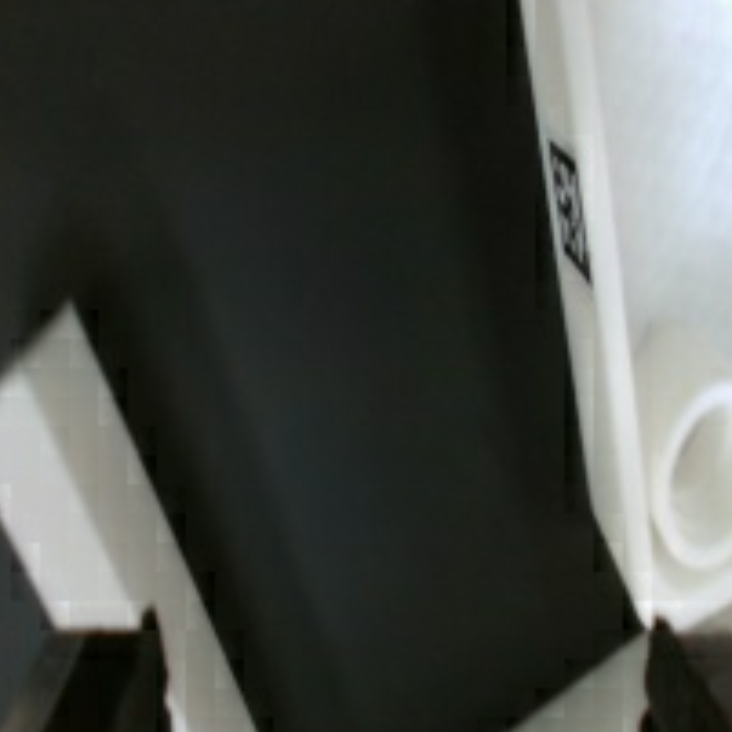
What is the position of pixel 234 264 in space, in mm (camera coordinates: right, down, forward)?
(-39, -17, 170)

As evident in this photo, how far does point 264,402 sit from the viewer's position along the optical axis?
0.180 meters

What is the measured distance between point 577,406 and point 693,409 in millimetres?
35

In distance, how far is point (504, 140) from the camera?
16.7 centimetres

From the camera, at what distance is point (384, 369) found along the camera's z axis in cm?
18.0

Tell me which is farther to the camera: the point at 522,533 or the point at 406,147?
the point at 522,533

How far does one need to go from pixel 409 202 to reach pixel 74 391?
0.328 ft

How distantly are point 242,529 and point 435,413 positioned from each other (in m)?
0.067

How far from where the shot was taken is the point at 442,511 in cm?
19.2

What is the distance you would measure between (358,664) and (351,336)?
2.74 inches

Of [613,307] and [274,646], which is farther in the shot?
[274,646]

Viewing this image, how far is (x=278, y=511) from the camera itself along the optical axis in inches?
7.44

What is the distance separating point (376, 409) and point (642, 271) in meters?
0.084

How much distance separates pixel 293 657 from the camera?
201mm

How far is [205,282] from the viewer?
6.74 inches

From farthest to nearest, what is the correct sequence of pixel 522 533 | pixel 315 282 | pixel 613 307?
1. pixel 522 533
2. pixel 315 282
3. pixel 613 307

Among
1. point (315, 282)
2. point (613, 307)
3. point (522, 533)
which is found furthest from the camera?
point (522, 533)

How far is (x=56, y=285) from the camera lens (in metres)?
0.169

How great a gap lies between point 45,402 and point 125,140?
0.045 metres

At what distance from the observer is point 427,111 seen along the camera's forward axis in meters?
0.164

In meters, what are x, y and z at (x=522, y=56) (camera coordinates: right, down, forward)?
(0.044, -0.049, 0.162)

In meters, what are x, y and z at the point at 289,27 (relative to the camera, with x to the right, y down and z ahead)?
(-0.021, -0.052, 0.157)
